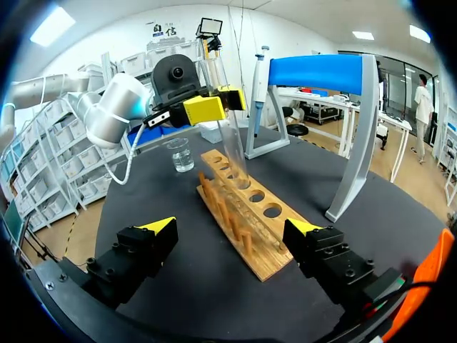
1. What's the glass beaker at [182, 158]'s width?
The width of the glass beaker at [182, 158] is 0.053 metres.
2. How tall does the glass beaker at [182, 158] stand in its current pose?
As it sits, the glass beaker at [182, 158] is 0.079 metres tall.
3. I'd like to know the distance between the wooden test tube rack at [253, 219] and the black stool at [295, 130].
The actual distance between the wooden test tube rack at [253, 219] and the black stool at [295, 130] is close to 1.702 metres.
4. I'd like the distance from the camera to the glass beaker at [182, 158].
The glass beaker at [182, 158] appears at a camera distance of 0.407 metres.
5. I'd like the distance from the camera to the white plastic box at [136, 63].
The camera sees the white plastic box at [136, 63] at a depth of 1.127 metres.
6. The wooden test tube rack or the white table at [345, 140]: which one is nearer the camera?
Looking at the wooden test tube rack and the white table at [345, 140], the camera sits closer to the wooden test tube rack.
